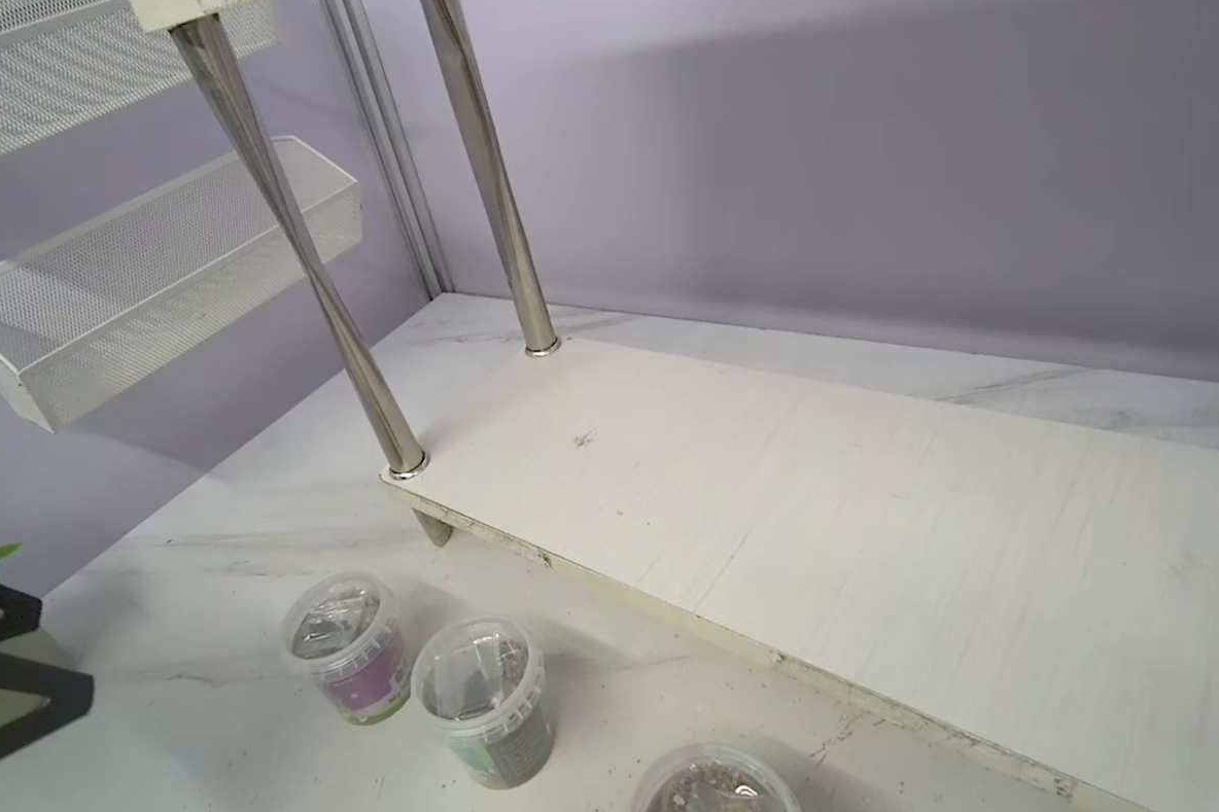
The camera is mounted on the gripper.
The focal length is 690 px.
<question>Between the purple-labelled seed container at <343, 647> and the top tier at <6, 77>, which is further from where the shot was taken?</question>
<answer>the top tier</answer>
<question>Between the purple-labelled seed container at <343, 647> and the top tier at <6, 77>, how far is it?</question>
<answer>approximately 43.1cm</answer>
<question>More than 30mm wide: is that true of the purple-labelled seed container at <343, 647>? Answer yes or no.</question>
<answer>yes</answer>
